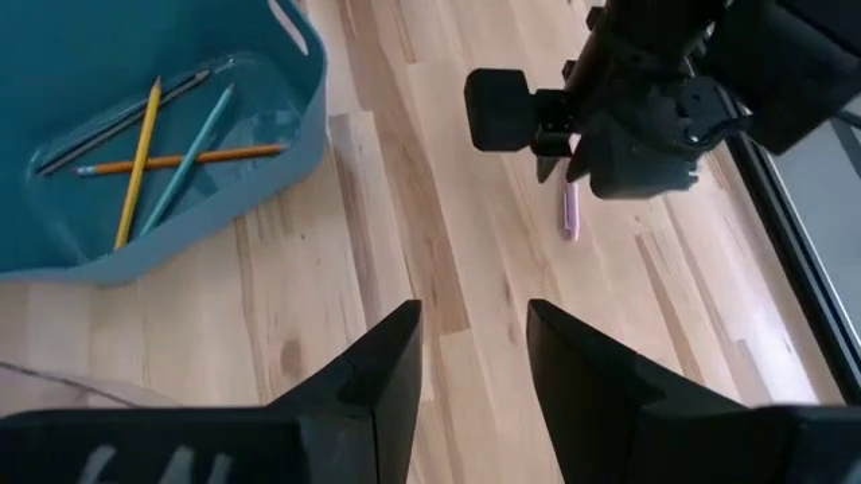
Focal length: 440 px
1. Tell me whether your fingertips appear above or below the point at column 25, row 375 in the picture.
The fingertips appear above the point at column 25, row 375 in the picture.
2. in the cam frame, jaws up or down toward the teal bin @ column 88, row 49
To point right at the teal bin @ column 88, row 49, the image-frame shift for the gripper is up.
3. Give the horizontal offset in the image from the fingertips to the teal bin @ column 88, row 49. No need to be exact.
To be in line with the teal bin @ column 88, row 49, the fingertips should slide 0.30 metres to the left.
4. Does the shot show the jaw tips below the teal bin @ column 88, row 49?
Yes.
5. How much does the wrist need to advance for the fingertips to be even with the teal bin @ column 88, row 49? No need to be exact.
In the pointing direction, the distance still to close between the jaws and the teal bin @ column 88, row 49 is 0.29 metres.
